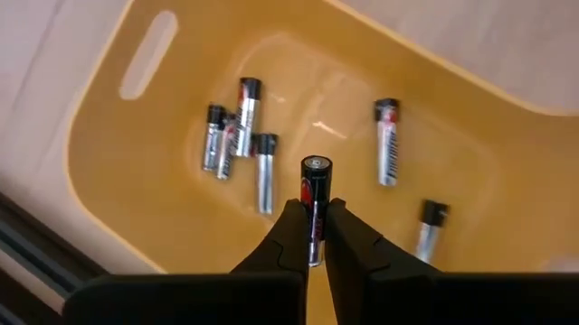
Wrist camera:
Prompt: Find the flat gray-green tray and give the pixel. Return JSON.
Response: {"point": null}

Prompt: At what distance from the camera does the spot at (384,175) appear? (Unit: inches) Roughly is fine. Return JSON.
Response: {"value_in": 7}

